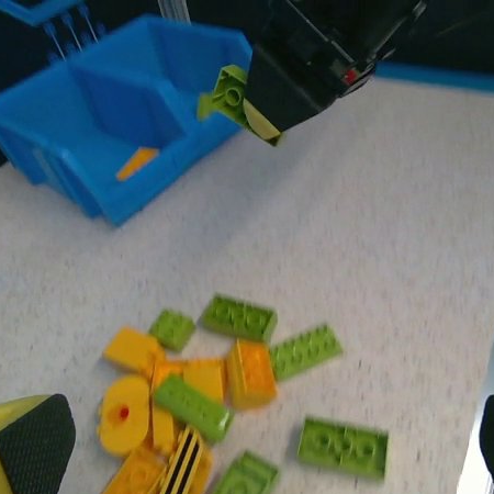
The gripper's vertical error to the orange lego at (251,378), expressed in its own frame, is 16.7 cm down.
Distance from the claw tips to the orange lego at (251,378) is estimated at 25.9 cm.
